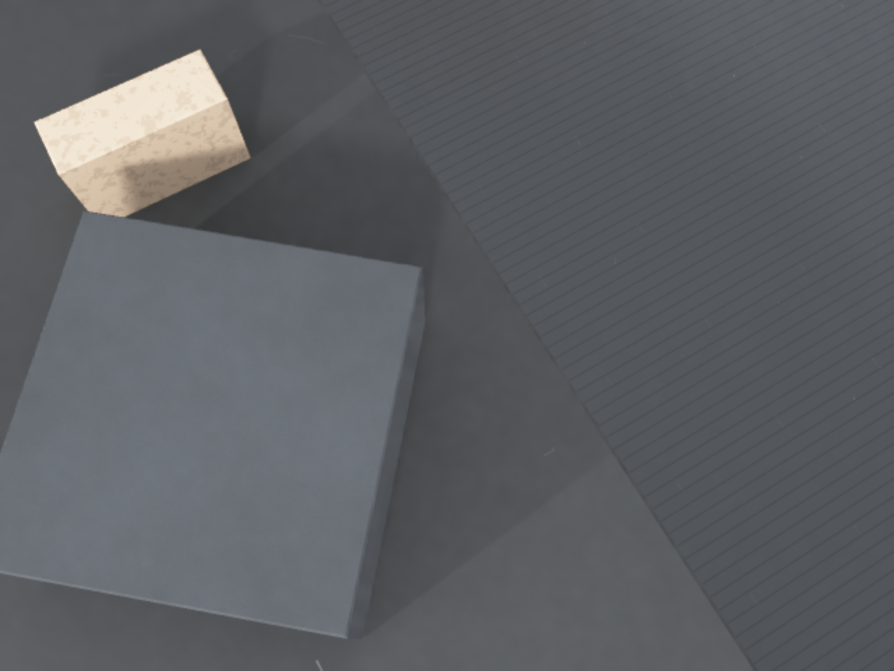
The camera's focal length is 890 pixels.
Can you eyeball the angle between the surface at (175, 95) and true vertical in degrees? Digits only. 90
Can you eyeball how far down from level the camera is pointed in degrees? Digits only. 71
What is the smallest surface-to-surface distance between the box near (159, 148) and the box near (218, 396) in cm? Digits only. 2.7
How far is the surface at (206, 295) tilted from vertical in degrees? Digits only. 90
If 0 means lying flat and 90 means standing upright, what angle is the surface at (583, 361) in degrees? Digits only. 0
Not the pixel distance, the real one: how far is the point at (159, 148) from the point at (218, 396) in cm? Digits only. 12.0
